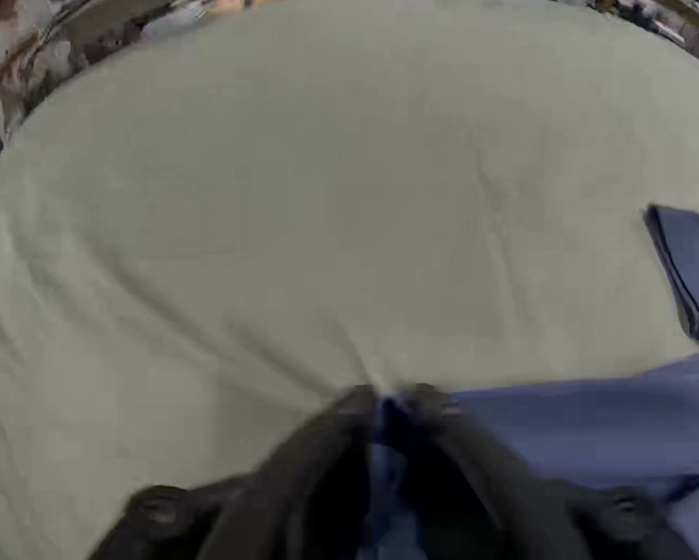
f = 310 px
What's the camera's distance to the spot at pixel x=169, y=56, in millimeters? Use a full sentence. Seen from the camera, the spot at pixel x=169, y=56 lies at a depth of 345 mm.
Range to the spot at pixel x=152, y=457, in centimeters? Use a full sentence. Seen from the camera, the spot at pixel x=152, y=457 lies at a depth of 11.1 cm.
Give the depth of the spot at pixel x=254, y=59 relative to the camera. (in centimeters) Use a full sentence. Seen from the camera, the spot at pixel x=254, y=59 lies at a depth of 26.7 cm.
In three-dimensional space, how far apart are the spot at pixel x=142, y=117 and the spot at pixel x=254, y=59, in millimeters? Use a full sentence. The segment joining the spot at pixel x=142, y=117 and the spot at pixel x=254, y=59 has a length of 134 mm.
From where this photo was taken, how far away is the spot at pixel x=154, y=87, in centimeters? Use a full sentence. Seen from the camera, the spot at pixel x=154, y=87 lies at a depth of 28.1 cm.
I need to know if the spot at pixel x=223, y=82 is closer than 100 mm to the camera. no
